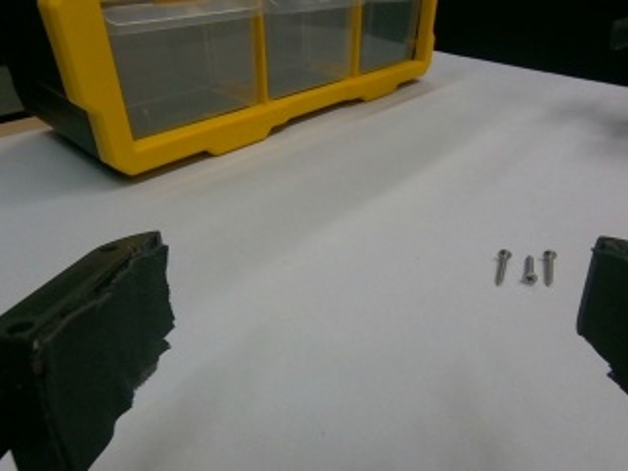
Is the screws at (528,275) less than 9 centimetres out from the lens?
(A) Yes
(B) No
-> (B) No
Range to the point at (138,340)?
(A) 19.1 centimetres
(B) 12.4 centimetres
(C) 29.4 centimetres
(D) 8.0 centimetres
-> (D) 8.0 centimetres
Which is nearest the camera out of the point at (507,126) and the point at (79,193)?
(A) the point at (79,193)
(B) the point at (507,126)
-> (A) the point at (79,193)
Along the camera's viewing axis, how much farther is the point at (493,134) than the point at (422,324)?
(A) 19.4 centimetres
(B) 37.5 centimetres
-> (A) 19.4 centimetres
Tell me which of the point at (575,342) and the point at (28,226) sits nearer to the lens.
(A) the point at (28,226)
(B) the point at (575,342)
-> (B) the point at (575,342)
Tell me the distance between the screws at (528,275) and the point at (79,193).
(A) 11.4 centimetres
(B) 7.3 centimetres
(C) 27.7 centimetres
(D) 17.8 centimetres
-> (C) 27.7 centimetres
